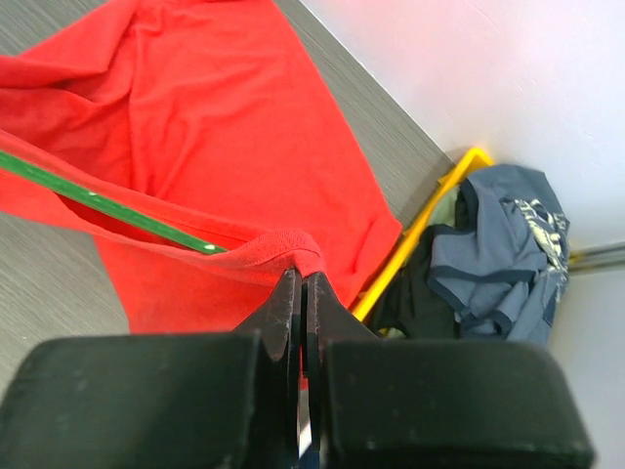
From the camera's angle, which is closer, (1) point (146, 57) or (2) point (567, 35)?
(2) point (567, 35)

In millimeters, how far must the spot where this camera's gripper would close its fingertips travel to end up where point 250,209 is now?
363

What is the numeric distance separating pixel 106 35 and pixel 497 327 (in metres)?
0.599

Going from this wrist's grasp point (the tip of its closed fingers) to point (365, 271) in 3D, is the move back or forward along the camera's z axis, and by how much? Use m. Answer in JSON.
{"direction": "forward", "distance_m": 0.350}

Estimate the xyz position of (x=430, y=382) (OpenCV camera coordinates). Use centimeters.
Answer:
(1.0, 1.3, 3.2)

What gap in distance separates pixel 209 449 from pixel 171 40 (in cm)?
58.4

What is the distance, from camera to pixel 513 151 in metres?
0.578

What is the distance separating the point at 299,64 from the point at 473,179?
1.017 ft

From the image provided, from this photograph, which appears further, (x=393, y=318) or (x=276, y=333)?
(x=393, y=318)

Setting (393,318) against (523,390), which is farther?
(393,318)

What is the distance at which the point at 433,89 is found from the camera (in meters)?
0.587

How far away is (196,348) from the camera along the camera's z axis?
1.34 inches

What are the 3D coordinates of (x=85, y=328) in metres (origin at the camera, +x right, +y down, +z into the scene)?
(-0.245, 0.101, 0.406)

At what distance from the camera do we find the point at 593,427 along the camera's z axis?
43.3 centimetres

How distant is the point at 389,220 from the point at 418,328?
157 mm

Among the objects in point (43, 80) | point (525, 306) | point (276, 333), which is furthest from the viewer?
point (525, 306)

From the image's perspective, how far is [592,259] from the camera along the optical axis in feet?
1.966

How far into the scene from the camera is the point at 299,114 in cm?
56.3

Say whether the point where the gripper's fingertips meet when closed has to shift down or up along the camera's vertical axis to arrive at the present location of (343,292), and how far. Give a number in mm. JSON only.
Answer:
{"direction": "down", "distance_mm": 56}

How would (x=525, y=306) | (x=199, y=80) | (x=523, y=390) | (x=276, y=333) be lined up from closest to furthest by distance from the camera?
(x=523, y=390)
(x=276, y=333)
(x=525, y=306)
(x=199, y=80)

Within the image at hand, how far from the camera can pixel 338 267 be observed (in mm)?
503

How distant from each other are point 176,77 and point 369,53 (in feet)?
0.996

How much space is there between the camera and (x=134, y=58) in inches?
18.89

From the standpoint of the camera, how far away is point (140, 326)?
1.322 feet

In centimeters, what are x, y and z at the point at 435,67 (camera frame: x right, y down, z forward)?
(17.9, -24.5, 56.1)

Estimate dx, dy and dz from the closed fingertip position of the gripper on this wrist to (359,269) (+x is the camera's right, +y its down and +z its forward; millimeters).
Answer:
(62, 27, 347)

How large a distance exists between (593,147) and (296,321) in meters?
0.575
